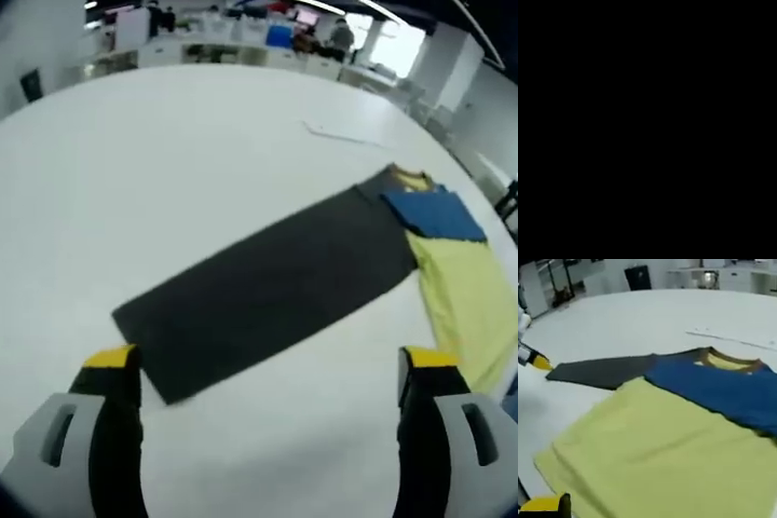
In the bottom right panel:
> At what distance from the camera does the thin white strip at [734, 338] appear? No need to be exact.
0.52 m or so.
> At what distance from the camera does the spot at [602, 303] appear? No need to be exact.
1.33 m or so.
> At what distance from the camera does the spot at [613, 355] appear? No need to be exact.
0.59 m or so.
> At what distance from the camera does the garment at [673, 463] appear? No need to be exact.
0.26 m or so.
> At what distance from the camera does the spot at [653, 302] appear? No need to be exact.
1.02 m or so.
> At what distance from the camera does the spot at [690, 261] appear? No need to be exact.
2.29 m or so.
